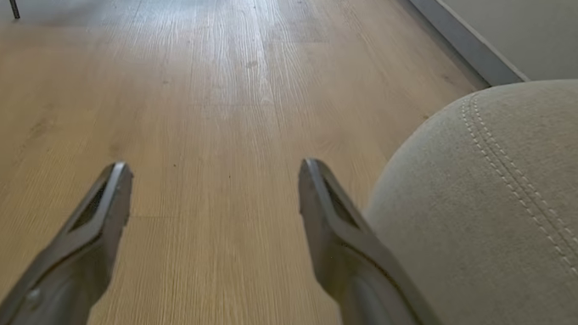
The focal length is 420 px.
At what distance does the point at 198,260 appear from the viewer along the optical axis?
59.4 centimetres

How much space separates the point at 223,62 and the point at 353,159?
411 mm

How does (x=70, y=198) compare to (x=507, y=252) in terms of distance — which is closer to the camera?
(x=507, y=252)

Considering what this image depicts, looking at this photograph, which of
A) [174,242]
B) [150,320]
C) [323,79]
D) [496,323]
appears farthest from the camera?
[323,79]

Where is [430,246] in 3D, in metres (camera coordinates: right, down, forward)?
(0.089, 0.052, 0.300)

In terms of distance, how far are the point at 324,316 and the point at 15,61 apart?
0.890 metres

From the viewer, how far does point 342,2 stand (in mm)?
1310

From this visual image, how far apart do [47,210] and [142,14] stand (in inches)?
29.47

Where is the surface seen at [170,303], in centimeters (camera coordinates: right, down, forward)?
(-15.1, 17.9, 54.4)

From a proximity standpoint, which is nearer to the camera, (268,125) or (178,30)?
(268,125)

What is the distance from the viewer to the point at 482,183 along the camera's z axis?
0.909ft

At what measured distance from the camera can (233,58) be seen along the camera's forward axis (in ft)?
3.304

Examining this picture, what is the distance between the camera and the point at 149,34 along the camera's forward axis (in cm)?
106.1

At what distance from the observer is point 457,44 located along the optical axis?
1.031 m

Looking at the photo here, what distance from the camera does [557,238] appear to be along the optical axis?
23.5 cm

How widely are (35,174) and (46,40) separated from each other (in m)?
0.518

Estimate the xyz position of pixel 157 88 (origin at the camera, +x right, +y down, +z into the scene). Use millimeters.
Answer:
(-285, -160, 883)

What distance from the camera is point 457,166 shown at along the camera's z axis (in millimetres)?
300

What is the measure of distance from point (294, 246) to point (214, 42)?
0.638 meters

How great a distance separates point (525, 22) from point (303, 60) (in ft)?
1.447

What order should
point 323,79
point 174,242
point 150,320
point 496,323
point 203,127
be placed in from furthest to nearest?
1. point 323,79
2. point 203,127
3. point 174,242
4. point 150,320
5. point 496,323

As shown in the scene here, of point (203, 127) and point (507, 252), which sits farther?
point (203, 127)

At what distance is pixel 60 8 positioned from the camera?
114.0 cm
